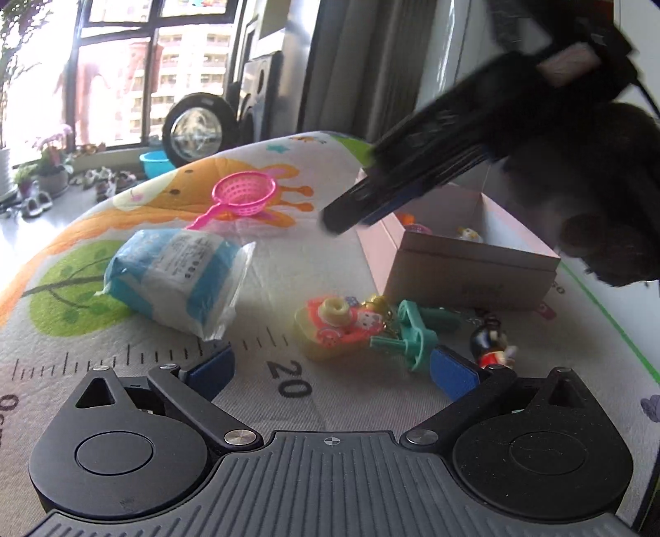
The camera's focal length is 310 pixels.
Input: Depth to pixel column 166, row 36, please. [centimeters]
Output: about 156.2 cm
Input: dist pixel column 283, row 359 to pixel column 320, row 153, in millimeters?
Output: about 424 mm
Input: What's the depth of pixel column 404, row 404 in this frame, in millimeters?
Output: about 173 mm
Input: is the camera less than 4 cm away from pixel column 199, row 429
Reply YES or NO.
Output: NO
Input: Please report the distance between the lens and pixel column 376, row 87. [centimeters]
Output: about 73.0 cm
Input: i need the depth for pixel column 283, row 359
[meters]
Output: about 0.188 m
